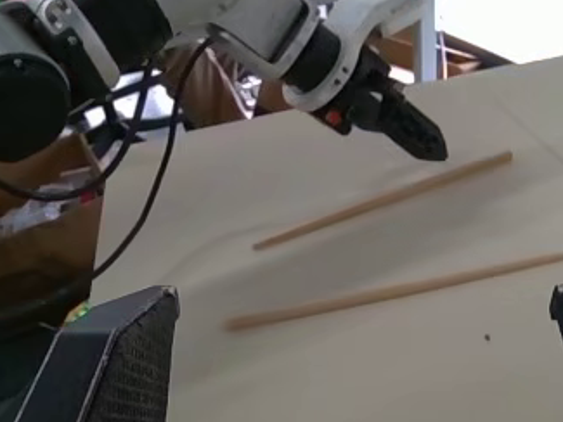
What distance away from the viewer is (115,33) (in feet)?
1.29

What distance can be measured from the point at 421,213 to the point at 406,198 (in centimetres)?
2.3

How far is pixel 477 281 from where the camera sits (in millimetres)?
459

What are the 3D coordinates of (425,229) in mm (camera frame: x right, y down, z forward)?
(109, 14, 522)

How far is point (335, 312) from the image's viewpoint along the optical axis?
1.490 feet

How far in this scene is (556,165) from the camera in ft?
1.88

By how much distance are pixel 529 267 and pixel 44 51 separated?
13.05 inches

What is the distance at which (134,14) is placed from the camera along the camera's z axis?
15.65 inches

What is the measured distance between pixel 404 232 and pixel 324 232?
6.1cm

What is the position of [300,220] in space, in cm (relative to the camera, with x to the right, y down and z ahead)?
(1.5, 0.8, 55.4)

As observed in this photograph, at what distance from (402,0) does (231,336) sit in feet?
0.89

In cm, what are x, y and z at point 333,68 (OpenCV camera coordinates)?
(3.5, -9.6, 47.5)

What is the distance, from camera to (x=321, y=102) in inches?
19.18

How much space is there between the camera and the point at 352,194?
0.58 m

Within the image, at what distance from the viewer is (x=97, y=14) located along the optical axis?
0.39 meters

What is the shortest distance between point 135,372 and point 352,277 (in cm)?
41.5

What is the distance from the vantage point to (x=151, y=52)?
0.42m

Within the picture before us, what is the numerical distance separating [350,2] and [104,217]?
0.28 metres
